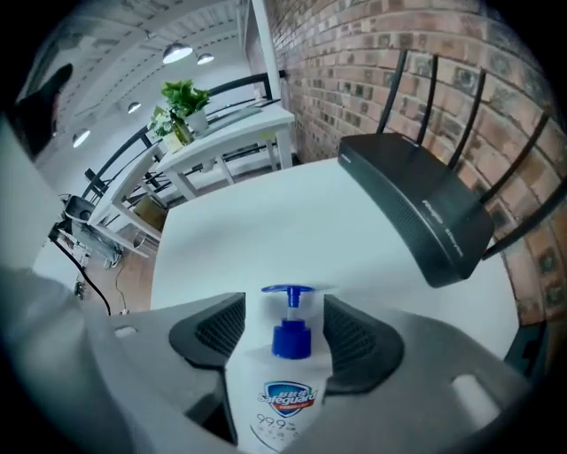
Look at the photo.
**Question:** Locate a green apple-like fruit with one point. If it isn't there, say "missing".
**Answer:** missing

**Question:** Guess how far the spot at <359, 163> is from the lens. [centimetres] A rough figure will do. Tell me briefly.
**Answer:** About 16 cm.

